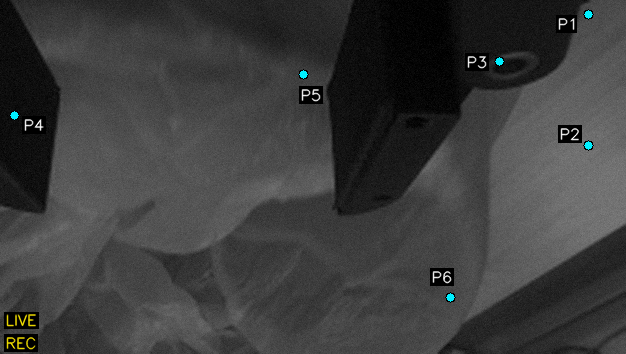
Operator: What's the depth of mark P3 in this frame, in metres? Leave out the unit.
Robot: 0.078
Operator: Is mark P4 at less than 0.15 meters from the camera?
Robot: Yes
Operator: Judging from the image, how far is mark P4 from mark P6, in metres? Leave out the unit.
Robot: 0.151
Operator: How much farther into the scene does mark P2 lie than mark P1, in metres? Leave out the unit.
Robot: 0.081
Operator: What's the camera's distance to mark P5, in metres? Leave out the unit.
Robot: 0.128
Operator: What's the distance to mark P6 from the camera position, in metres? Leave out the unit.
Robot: 0.199
